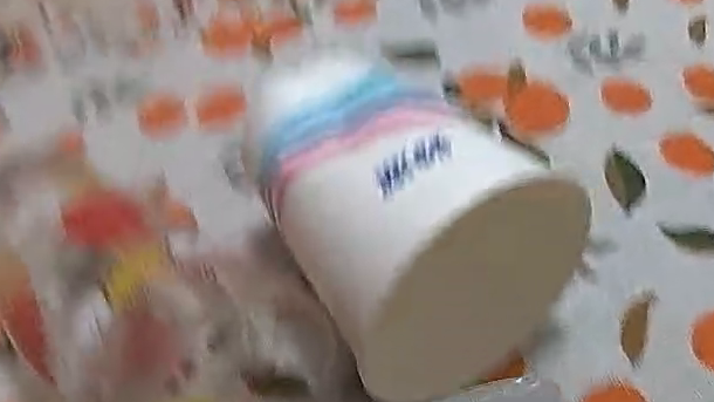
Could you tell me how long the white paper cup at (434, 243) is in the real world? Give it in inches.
3.7
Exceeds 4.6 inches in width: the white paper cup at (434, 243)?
No.
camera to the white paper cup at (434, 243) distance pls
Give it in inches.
5.9
